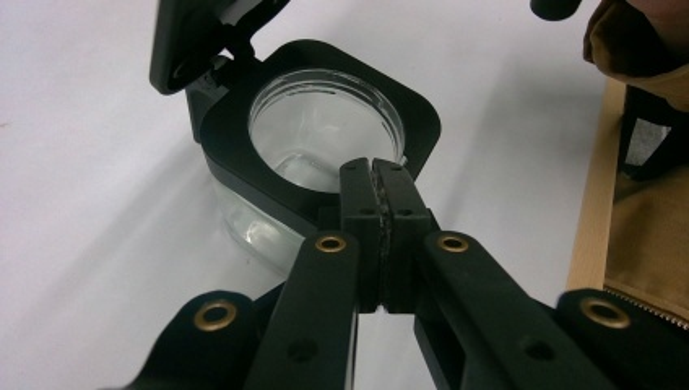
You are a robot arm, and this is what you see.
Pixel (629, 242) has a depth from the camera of 241 mm.
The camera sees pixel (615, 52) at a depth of 271 mm.
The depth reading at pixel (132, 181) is 192 mm.
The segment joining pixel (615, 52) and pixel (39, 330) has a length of 399 mm.
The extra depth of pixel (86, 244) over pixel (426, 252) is 97 mm.
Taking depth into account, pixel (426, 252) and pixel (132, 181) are 178 mm apart.
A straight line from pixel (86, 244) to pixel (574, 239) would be 280 mm long.
